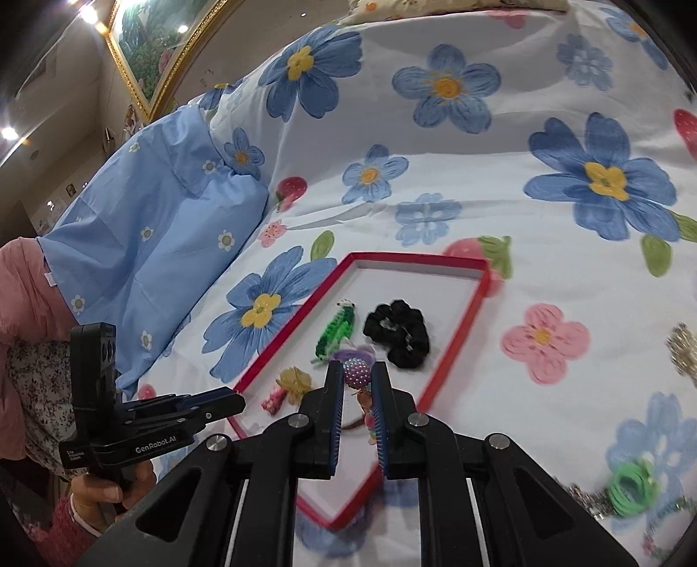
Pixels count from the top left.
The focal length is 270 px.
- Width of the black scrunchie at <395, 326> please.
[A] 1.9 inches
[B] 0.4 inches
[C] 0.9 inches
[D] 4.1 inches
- [A]
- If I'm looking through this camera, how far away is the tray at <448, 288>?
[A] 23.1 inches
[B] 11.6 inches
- [B]
